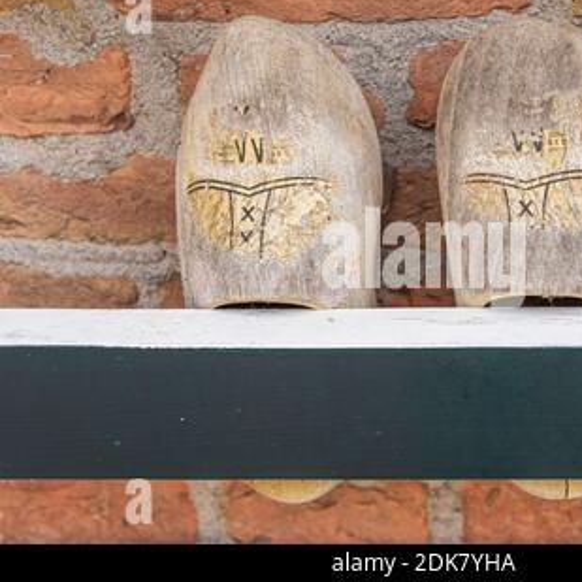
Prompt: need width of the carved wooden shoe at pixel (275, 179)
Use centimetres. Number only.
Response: 11.2

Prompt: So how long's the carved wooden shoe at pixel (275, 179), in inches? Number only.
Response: 10.3

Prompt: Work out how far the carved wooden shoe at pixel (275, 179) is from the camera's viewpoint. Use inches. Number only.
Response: 46.4

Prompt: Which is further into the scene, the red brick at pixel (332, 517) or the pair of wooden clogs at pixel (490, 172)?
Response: red brick

